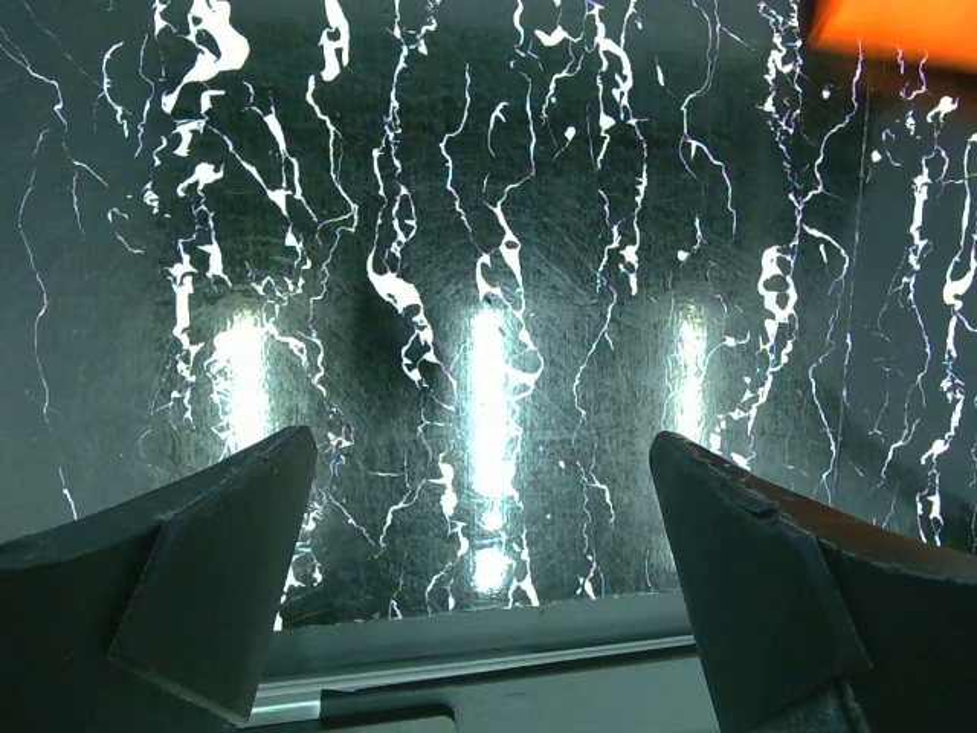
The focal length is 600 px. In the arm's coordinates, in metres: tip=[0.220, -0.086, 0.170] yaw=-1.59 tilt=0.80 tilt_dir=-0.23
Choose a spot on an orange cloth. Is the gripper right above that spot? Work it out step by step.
Orange cloth: pixel (938, 29)
Going straight down, the gripper lands at: (420, 382)
Error right in the picture ≈ 0.289 m
Error up in the picture ≈ 0.199 m
Picture right, in the arm's axes = (cos(yaw), sin(yaw)) = (cos(-1.59), sin(-1.59)) = (-0.019, -1.000)
Picture up, in the arm's axes = (-sin(yaw), cos(yaw)) = (1.000, -0.019)
Move = error right × picture right + error up × picture up = 0.289 × (-0.019, -1.000) + 0.199 × (1.000, -0.019) = (0.194, -0.293) m
Target = tip + move = (0.220, -0.086) + (0.194, -0.293) = (0.414, -0.379) m
Distance to move = √(0.194² + (-0.293)²) = 0.351 m
Lined up (within 0.02 m)? 0.351 ≥ 0.02, so no
